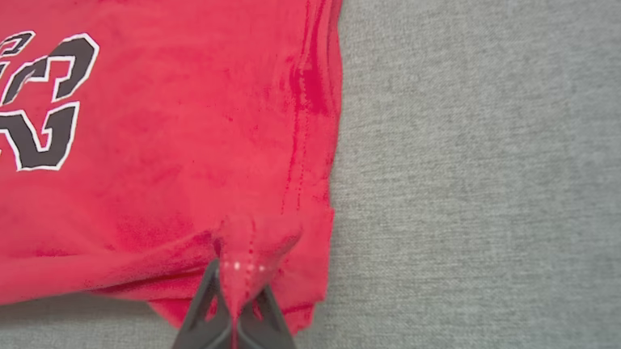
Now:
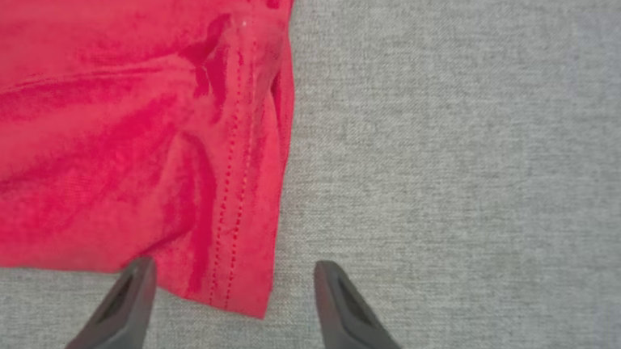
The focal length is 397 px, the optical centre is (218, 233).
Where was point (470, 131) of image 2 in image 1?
[508, 66]
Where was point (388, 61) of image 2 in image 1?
[425, 29]
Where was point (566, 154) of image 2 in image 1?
[610, 70]
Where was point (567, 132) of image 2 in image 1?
[607, 52]
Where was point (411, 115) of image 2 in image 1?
[450, 62]
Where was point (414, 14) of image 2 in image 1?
out of view
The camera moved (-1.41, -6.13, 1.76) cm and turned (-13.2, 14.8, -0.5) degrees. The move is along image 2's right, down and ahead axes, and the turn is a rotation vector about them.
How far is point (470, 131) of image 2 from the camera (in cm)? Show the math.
Match in image 1: (508, 66)
Lens distortion: too large to triangulate
Estimated depth ≈ 13.1 cm
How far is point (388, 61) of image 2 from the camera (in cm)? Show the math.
Match in image 1: (425, 29)
Lens distortion: small
With the camera's turn undone = (425, 29) rotated by (13.2, -14.8, 0.5) degrees = (331, -73)
Shift in y = -73 - 61 = -134 px
Pixels from centre = -73 - 233 = -306 px
Depth = (focal length × move down - pixels from centre × move ahead) / shift = (397 × (-6.13) - (-306) × 1.76) / (-134) = (-2433.61 - (-538.56)) / (-134) = -1895.05 / (-134) = 14.1 cm
